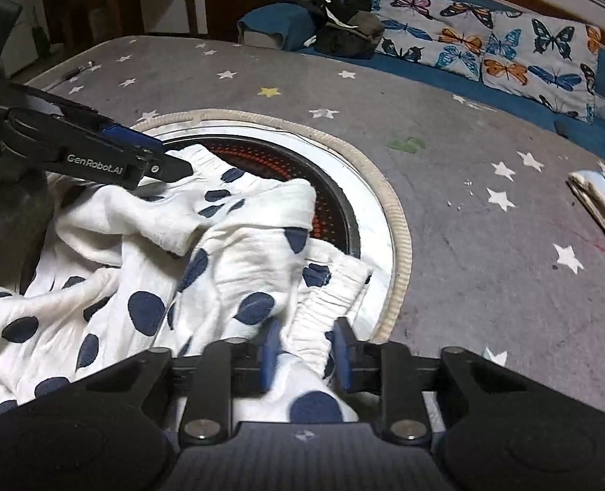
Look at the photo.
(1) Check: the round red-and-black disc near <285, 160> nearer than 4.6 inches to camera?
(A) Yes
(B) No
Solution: (B) No
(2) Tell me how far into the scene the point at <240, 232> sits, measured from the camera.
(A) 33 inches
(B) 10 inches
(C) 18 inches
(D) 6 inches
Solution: (D) 6 inches
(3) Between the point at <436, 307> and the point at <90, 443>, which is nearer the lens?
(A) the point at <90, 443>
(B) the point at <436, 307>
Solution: (A) the point at <90, 443>
